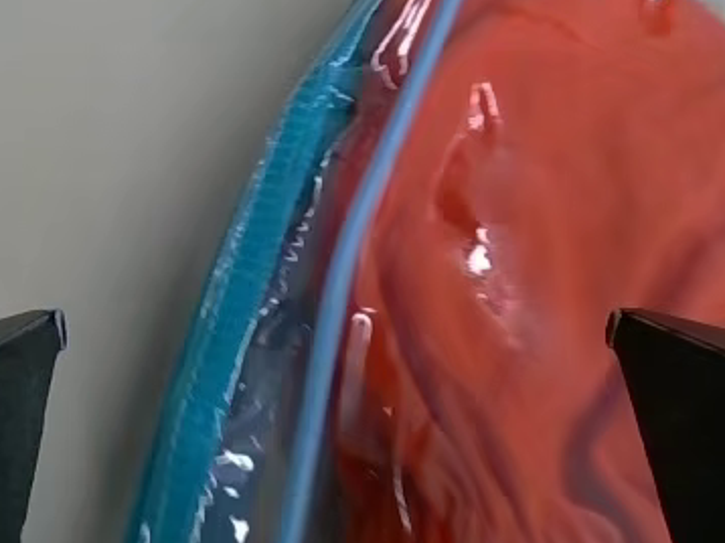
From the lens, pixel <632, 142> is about 15.5 centimeters away.
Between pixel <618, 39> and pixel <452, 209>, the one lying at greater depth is pixel <618, 39>.
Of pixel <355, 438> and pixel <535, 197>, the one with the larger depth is pixel <535, 197>.
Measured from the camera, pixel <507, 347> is 12.5 centimeters away.
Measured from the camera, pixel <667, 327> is 9.6 centimeters away.
